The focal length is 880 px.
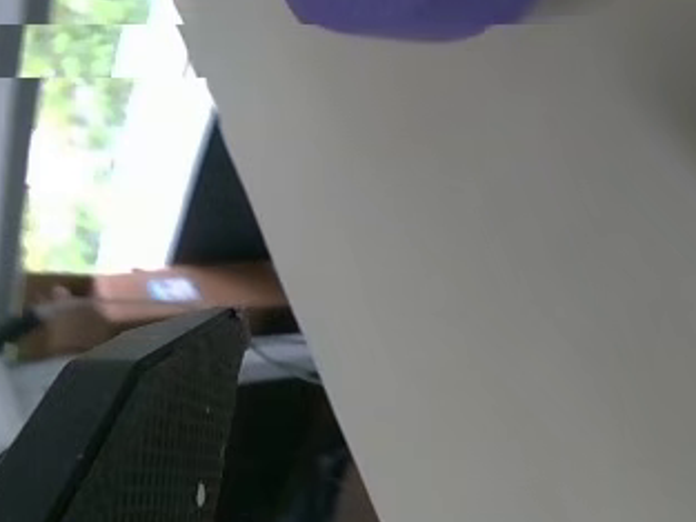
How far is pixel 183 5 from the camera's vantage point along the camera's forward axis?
0.349 metres

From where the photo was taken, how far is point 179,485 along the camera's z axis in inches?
3.25

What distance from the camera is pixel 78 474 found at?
2.61 inches

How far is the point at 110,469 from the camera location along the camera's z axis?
6.9cm

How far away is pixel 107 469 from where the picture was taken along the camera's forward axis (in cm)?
6.9

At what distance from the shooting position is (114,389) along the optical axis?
0.075 meters
